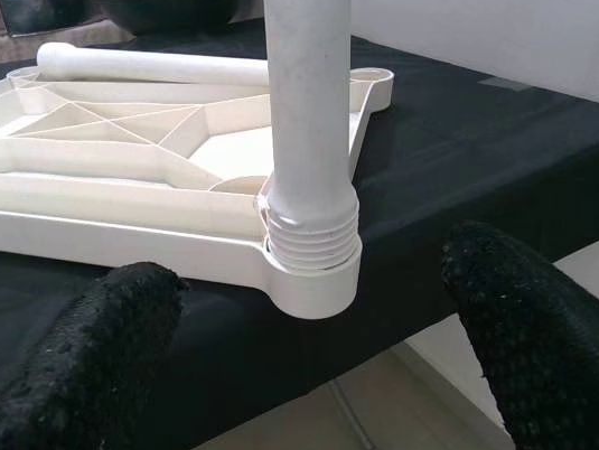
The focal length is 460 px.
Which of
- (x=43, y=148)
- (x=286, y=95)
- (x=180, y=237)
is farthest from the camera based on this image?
(x=43, y=148)

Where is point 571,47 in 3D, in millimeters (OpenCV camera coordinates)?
(308, -200, 528)

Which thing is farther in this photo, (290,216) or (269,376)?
(269,376)

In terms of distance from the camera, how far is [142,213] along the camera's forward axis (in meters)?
0.298

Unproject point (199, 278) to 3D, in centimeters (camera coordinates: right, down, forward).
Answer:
(-5.8, 3.1, 26.6)

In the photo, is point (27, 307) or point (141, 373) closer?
point (141, 373)

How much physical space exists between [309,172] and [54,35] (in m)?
1.093

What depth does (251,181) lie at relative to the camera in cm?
30.8

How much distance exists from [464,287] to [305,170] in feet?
0.424

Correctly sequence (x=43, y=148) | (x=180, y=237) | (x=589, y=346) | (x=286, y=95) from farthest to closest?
(x=43, y=148) > (x=180, y=237) > (x=286, y=95) > (x=589, y=346)

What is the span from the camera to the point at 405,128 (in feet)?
1.494

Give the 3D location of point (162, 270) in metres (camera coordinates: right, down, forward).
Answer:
(-0.028, 0.009, 0.094)

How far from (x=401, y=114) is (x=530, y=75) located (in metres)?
0.209

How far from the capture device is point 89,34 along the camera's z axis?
1.071m

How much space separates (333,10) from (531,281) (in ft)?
0.477

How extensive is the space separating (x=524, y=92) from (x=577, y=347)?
0.545 metres

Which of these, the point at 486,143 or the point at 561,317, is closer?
the point at 561,317

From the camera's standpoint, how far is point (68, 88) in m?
0.528

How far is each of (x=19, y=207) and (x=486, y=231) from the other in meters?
0.317

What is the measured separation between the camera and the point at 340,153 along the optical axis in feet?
0.705

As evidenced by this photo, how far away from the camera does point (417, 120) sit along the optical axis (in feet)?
1.549

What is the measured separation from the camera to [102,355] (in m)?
0.066

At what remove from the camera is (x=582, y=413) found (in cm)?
6.1
